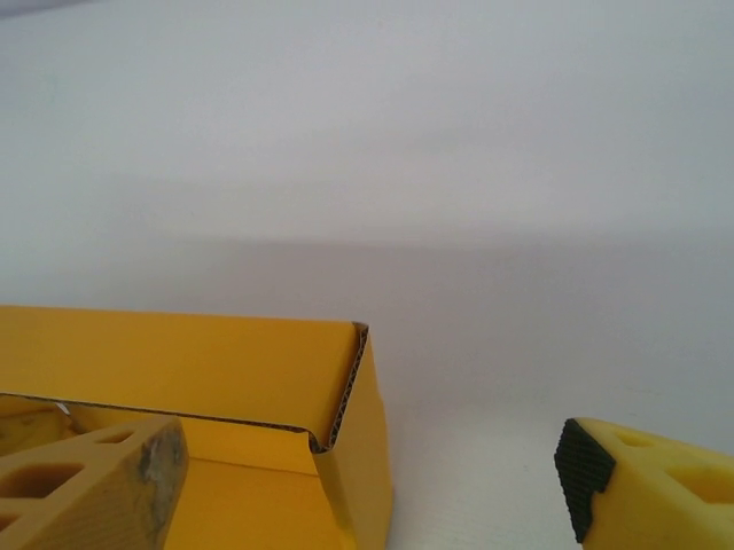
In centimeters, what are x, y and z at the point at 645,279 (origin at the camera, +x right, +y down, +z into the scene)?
(12.4, 0.2, 20.0)

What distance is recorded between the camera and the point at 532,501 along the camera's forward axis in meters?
0.18

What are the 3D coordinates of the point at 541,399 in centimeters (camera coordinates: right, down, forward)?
(7.4, 5.4, 19.2)

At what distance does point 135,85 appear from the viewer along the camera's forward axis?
15.90 inches

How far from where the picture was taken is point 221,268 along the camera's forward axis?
0.912 ft

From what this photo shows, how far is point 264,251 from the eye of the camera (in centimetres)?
27.4

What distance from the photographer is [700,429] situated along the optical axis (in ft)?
0.56

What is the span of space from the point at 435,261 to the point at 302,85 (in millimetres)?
185

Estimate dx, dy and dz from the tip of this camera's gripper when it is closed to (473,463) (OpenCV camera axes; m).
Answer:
(0.043, 0.045, 0.096)

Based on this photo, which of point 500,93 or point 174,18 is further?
point 174,18

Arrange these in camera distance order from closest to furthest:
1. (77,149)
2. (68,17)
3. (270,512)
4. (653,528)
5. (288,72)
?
(653,528) → (270,512) → (288,72) → (77,149) → (68,17)

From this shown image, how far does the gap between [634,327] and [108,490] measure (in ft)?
0.66

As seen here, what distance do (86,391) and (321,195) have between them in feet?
0.60

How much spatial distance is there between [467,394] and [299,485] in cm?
8.6

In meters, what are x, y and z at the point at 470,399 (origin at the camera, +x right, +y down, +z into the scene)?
(0.045, 0.056, 0.201)

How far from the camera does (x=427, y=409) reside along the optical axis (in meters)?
0.20

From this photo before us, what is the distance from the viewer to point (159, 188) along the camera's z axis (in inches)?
12.97

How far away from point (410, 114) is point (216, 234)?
148 mm

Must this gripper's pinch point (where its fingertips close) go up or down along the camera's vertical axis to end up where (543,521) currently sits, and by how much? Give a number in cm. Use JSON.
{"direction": "down", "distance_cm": 6.1}

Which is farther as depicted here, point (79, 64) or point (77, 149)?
point (79, 64)

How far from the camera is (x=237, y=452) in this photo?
0.20 metres

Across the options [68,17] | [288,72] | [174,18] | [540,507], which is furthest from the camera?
[68,17]

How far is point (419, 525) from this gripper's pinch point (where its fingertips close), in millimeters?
117

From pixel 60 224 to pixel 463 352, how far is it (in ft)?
1.07

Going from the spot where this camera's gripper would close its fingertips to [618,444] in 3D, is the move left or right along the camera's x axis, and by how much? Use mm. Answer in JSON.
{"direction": "right", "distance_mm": 42}

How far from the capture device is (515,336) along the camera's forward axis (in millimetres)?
207

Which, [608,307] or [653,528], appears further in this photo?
[608,307]
